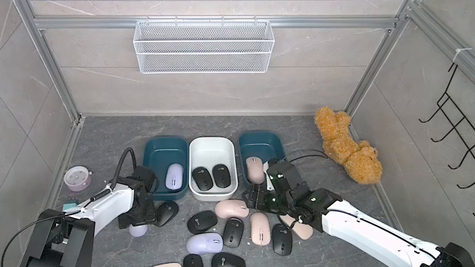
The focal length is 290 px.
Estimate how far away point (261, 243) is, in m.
0.86
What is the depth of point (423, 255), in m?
0.44
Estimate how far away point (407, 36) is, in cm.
93.7
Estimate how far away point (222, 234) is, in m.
0.88
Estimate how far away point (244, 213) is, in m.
0.93
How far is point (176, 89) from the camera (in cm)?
117.2
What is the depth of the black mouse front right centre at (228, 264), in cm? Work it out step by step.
True size ≈ 10.0 cm
Opposite edges: (211, 264), (245, 264)
Apparent size = 245 - 211 = 34 px
Depth = focal length · true size / apparent size = 290 · 10.0 / 34 = 85.3 cm
